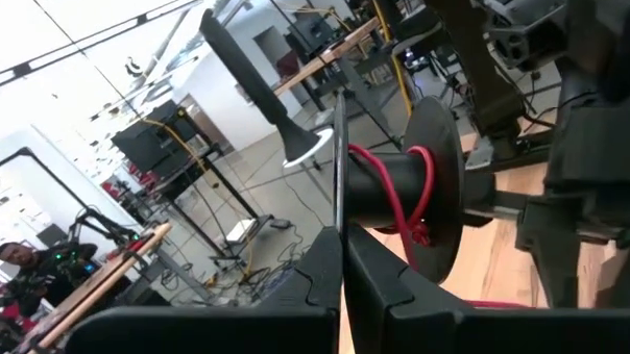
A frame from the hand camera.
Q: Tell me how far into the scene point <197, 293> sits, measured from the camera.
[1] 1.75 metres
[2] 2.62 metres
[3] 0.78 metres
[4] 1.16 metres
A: 2
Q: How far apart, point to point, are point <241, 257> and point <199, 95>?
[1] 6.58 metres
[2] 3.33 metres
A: 2
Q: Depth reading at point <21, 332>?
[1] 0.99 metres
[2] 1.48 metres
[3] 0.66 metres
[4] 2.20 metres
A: 4
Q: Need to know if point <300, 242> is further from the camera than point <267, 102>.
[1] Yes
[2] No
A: 1
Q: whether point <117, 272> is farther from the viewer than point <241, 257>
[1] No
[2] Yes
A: 1
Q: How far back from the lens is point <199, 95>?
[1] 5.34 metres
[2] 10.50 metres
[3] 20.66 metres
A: 1
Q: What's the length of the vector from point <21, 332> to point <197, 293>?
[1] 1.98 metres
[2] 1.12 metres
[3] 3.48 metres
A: 2
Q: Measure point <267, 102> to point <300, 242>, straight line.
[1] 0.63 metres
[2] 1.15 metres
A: 2
